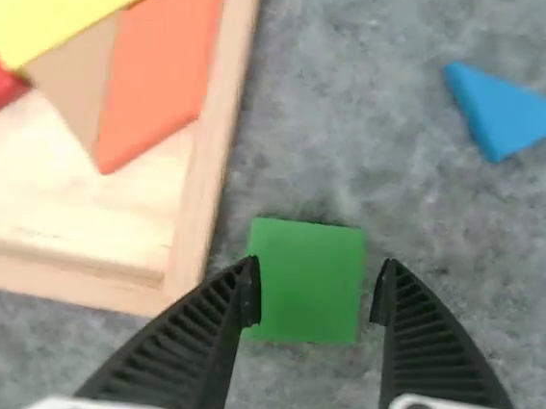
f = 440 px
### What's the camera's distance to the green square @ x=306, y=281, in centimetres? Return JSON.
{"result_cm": 13.4}

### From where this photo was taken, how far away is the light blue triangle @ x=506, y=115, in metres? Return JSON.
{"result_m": 0.140}

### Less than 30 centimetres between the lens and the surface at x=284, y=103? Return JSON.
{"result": true}

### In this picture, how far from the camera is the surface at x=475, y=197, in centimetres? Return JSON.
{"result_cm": 14.7}

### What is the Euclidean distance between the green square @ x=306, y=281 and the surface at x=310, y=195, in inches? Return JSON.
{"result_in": 1.1}

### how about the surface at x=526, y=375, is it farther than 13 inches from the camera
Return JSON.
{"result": false}

